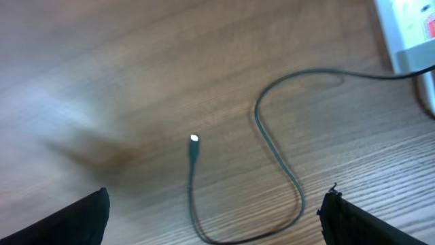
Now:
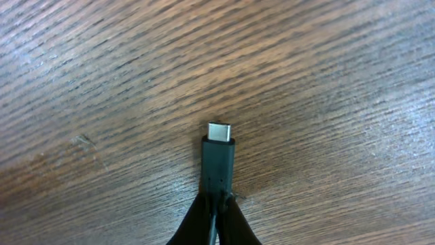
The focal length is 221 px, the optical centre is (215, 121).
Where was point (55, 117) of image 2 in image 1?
[149, 133]
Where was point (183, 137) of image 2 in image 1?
[185, 141]
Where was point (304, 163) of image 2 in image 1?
[219, 150]
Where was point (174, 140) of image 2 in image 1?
[182, 142]
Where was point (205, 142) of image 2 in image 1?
[191, 142]
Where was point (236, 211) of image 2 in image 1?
on the gripper
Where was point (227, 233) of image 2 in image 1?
on the gripper
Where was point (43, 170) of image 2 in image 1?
[139, 150]
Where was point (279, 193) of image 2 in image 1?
[213, 160]
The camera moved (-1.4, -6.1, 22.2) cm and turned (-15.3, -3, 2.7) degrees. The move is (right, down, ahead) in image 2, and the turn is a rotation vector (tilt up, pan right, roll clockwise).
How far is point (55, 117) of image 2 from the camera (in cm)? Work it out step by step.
Same point in image 1: (149, 133)
Lens distortion: small
Without the rotation = (149, 133) rotated by (15.3, 3, -2.7) degrees = (160, 76)
Shift in x = 160 - 55 = 105 px
Pixels from centre = 160 - 215 = -55 px
Depth = (focal length × move right - pixels from centre × move ahead) / shift = (221 × (-1.4) - (-55) × 22.2) / 105 = (-309.4 - (-1221)) / 105 = 911.6 / 105 = 8.7 cm
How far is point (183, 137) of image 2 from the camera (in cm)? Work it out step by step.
Same point in image 1: (185, 141)
Lens distortion: small
Without the rotation = (185, 141) rotated by (15.3, 3, -2.7) degrees = (196, 83)
Shift in y = 83 - 137 = -54 px
Pixels from centre = 83 - 121 = -38 px
Depth = (focal length × move down - pixels from centre × move ahead) / shift = (221 × (-6.1) - (-38) × 22.2) / (-54) = (-1348.1 - (-843.6)) / (-54) = -504.5 / (-54) = 9.3 cm
